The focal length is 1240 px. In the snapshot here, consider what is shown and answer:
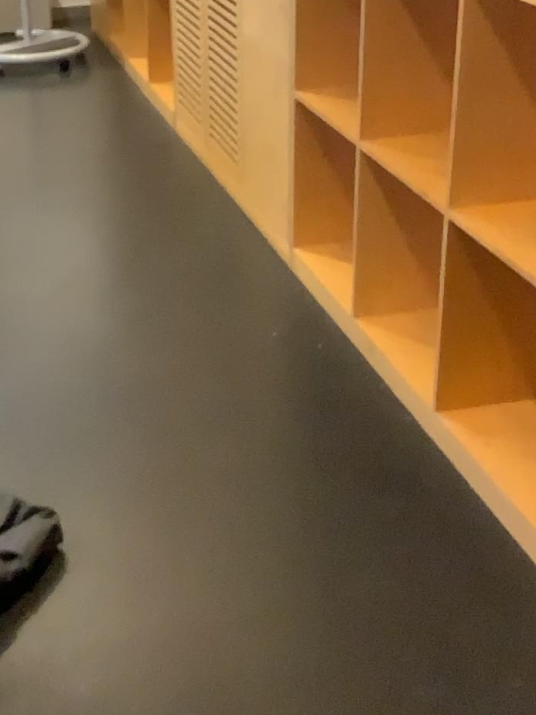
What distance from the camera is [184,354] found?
3263mm

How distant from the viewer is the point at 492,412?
2.81 metres

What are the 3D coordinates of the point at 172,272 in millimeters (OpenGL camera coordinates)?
(-289, 256, -3761)

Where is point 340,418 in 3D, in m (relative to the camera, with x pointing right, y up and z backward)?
(0.17, -0.14, -2.97)

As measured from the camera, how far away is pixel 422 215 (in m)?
3.02

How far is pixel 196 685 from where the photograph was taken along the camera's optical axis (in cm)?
214

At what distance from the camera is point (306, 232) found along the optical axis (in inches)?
147

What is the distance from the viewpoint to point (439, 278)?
2762 millimetres

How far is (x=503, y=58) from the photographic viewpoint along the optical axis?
8.61 ft

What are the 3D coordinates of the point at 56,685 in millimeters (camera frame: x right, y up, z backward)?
(-363, -562, -2139)

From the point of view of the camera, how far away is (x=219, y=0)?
14.0 ft

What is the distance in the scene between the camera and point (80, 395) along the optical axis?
3.06 m
